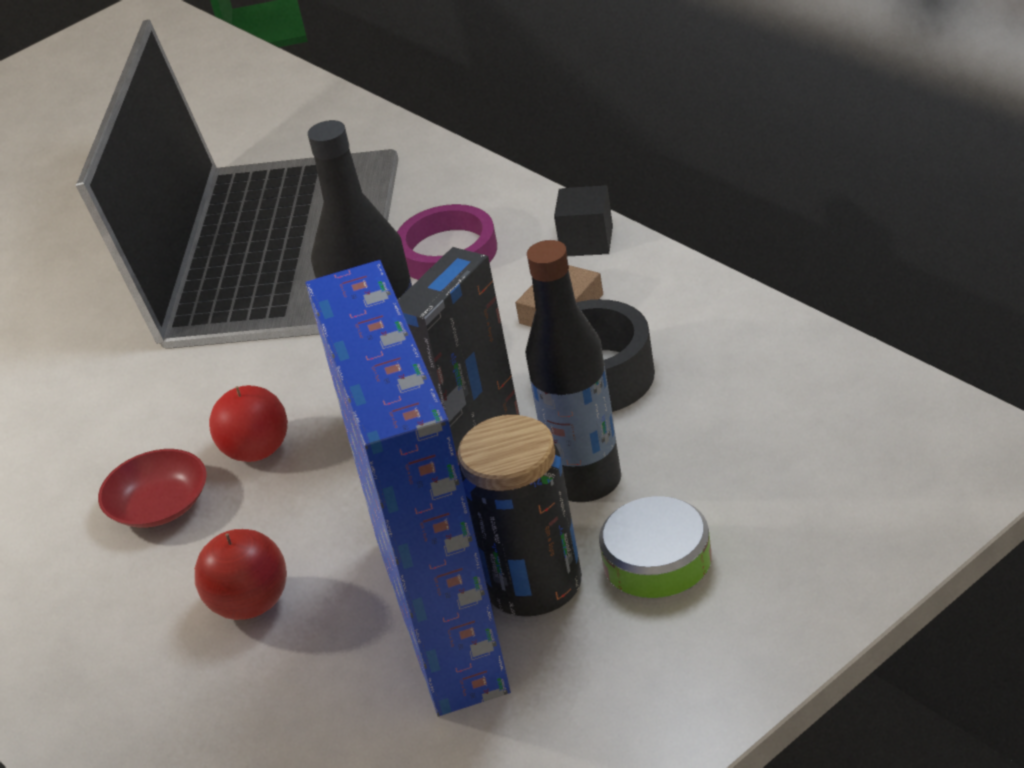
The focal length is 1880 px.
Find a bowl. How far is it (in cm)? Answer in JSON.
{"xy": [152, 487], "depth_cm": 162.5}
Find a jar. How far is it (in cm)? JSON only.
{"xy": [520, 515], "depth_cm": 136.8}
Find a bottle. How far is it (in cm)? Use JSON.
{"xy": [570, 378], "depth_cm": 145.0}
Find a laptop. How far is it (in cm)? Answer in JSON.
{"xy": [204, 216], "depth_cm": 193.6}
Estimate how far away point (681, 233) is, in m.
2.16
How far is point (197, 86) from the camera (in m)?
2.18
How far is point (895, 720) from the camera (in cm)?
228.4
